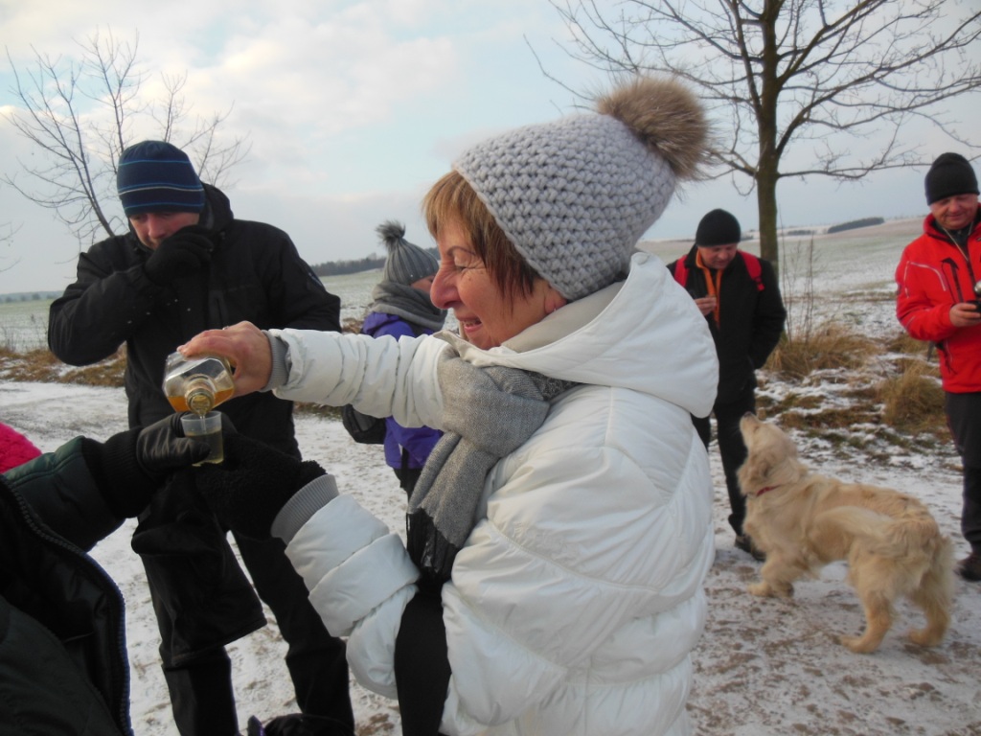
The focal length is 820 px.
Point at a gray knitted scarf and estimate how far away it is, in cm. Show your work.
Location: (468, 453)
Edge pixels: (420, 583), (510, 369)
Apparent span = sqrt((510 - 420)**2 + (583 - 369)**2) = 232 px
True span ~ 25.6 cm
Distance = focal length * true span / apparent span = 820 * 25.6 / 232 = 90.5 cm
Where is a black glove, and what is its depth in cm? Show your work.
Location: (140, 461)
Edge pixels: (97, 483), (229, 422)
Apparent span = sqrt((229 - 97)**2 + (483 - 422)**2) = 145 px
True span ~ 18.3 cm
Distance = focal length * true span / apparent span = 820 * 18.3 / 145 = 103.5 cm
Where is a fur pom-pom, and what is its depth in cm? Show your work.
Location: (662, 121)
Edge pixels: (620, 85), (706, 158)
Apparent span = sqrt((706 - 620)**2 + (158 - 85)**2) = 113 px
True span ~ 13.2 cm
Distance = focal length * true span / apparent span = 820 * 13.2 / 113 = 95.8 cm
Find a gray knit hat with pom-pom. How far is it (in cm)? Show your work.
Location: (590, 179)
Edge pixels: (506, 235), (700, 109)
Apparent span = sqrt((700 - 506)**2 + (235 - 109)**2) = 231 px
True span ~ 25.7 cm
Distance = focal length * true span / apparent span = 820 * 25.7 / 231 = 91.2 cm
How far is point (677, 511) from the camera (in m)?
0.851
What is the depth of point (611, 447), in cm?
82.2
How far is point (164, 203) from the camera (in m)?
1.489
